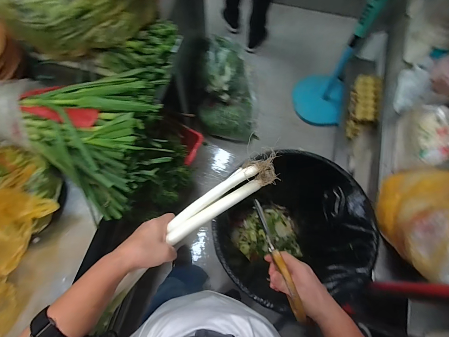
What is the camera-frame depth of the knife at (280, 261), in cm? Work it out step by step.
Edge pixels: (254, 199), (303, 322)
Physical size across the view ≈ 21.9 cm
Apparent size = sqrt((303 - 254)^2 + (322 - 199)^2) = 132 px
Focal length ≈ 240 px
Depth = focal length * physical size / apparent size = 240 * 21.9 / 132 = 39.8 cm
